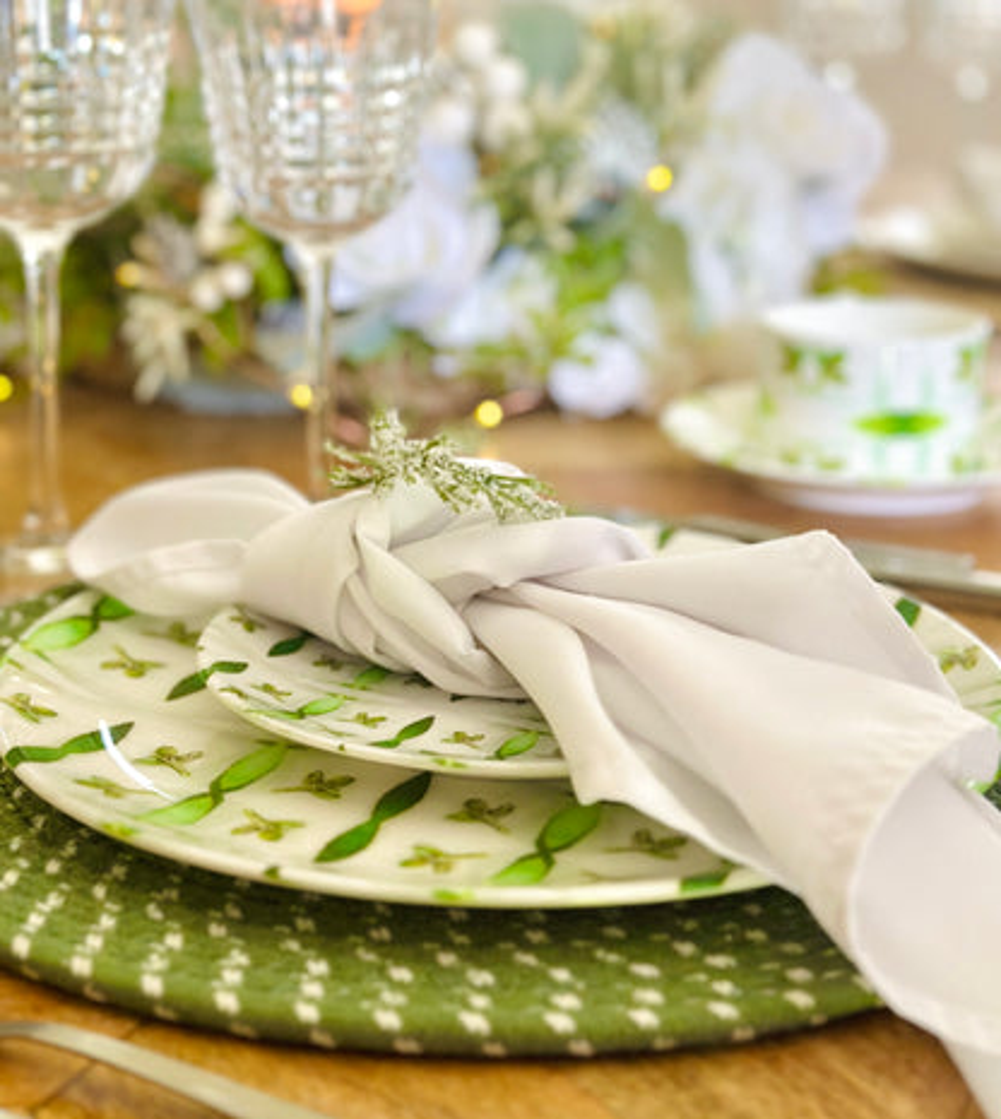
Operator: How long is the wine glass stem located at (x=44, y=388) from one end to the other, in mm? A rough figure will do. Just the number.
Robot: 104
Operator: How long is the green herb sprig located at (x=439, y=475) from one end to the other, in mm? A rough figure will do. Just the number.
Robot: 60
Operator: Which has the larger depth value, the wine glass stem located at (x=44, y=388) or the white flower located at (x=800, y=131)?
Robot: white flower
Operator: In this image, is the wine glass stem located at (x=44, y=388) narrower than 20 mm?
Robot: yes
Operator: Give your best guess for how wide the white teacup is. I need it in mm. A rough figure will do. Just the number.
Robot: 78
